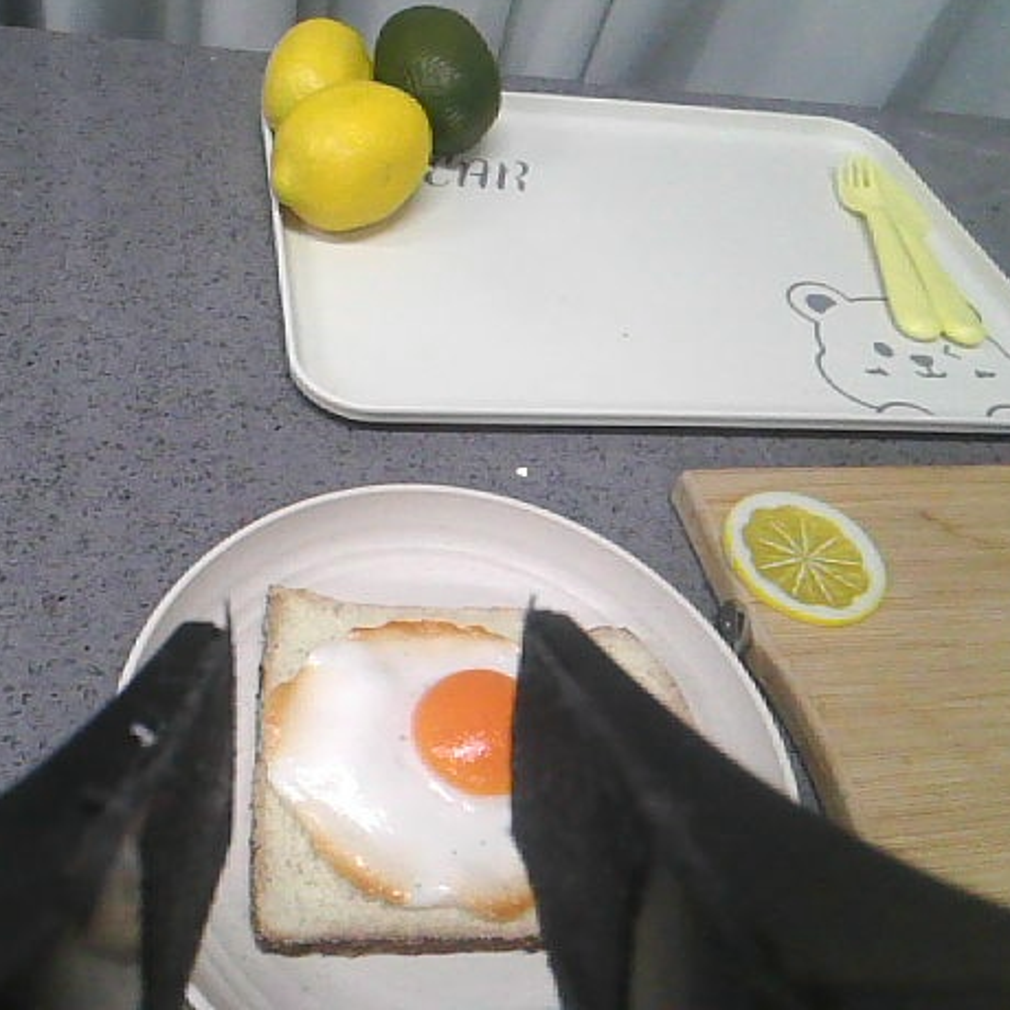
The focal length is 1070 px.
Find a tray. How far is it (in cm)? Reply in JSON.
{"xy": [624, 262], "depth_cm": 53.3}
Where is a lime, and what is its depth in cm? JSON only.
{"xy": [435, 55], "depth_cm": 53.4}
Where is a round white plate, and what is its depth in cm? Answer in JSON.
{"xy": [409, 543], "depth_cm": 37.6}
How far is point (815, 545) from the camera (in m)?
0.392
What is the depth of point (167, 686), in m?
0.097
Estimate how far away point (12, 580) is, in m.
0.355
